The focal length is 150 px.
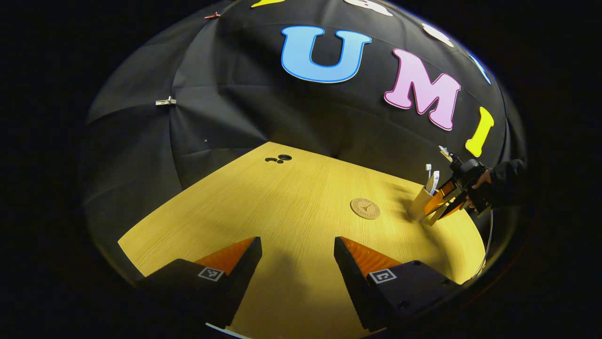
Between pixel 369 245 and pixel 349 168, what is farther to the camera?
pixel 349 168

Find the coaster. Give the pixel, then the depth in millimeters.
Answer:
[365, 208], 373 millimeters

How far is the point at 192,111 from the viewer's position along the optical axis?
18.09 inches

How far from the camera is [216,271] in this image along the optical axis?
6.6cm

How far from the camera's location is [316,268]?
20.3cm

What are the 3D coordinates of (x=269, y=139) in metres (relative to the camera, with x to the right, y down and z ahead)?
(-0.141, -0.181, 0.655)

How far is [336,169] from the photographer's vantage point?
1.821 ft

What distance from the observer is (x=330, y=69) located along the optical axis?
1.300 ft

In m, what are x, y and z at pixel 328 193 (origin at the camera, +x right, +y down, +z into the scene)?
(0.079, 0.060, 0.413)

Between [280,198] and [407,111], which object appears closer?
[280,198]

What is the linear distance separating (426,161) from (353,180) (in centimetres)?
38.3

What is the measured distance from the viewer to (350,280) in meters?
0.084

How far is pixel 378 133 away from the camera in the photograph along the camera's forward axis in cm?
50.8

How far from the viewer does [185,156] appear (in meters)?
0.531

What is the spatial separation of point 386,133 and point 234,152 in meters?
0.654

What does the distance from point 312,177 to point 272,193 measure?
0.159m

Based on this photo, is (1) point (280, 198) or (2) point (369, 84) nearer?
(1) point (280, 198)

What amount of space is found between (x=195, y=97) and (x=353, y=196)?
0.736 meters
